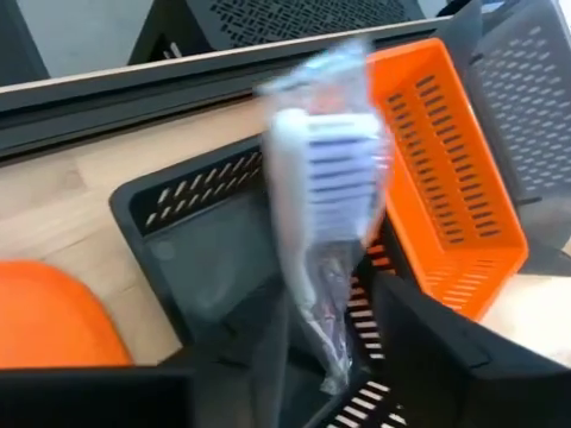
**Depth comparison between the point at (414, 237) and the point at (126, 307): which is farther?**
point at (414, 237)

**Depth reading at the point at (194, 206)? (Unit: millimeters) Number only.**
176

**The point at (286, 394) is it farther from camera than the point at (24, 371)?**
Yes.

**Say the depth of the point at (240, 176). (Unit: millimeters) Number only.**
185

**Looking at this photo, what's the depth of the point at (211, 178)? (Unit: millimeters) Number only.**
156

